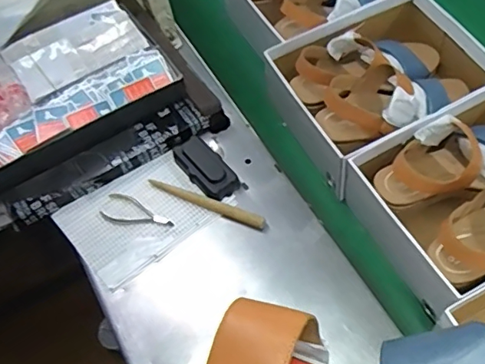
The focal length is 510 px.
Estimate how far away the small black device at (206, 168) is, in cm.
70.6
